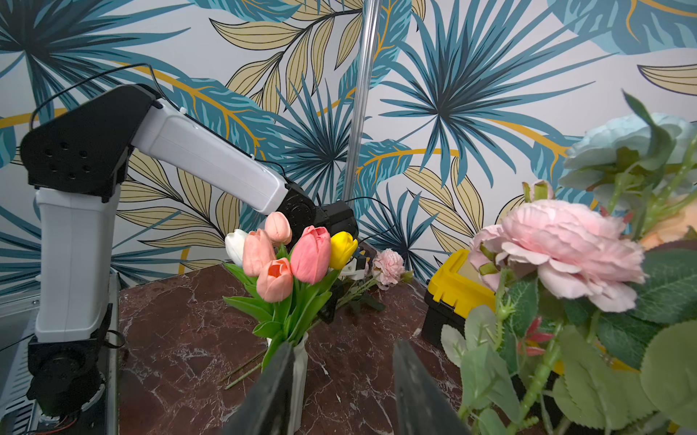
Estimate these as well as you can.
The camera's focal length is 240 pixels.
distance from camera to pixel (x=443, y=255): 734 millimeters.
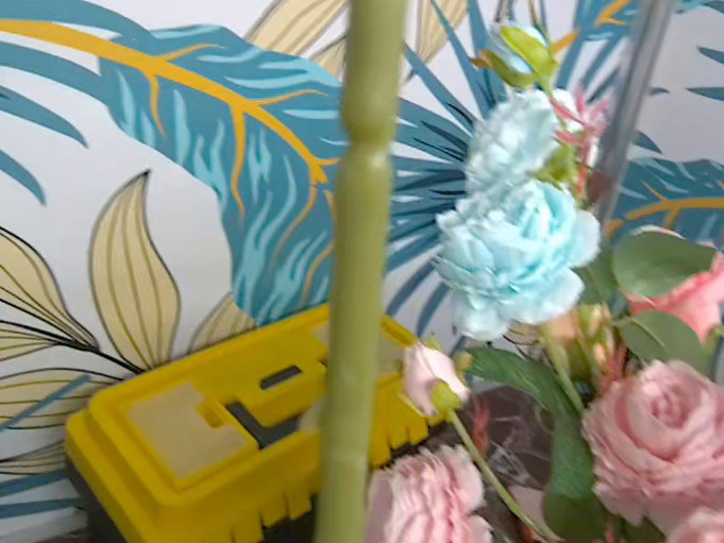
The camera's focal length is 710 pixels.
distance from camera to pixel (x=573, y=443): 341 millimeters.
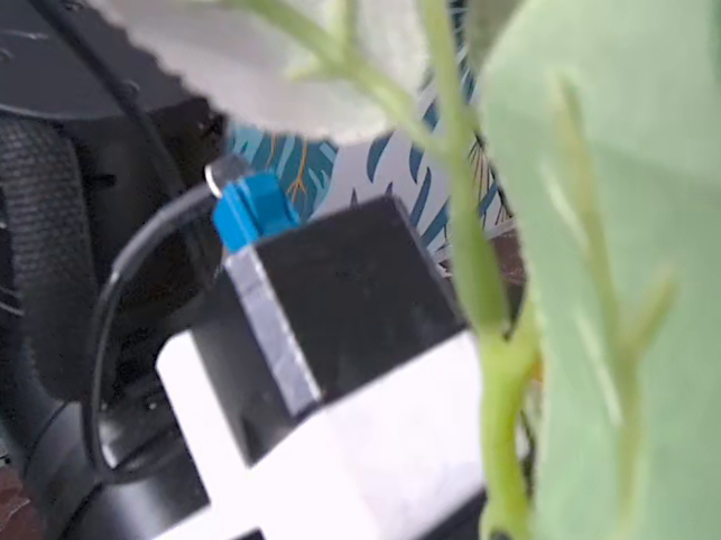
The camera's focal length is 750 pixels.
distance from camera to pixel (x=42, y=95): 178 millimeters.
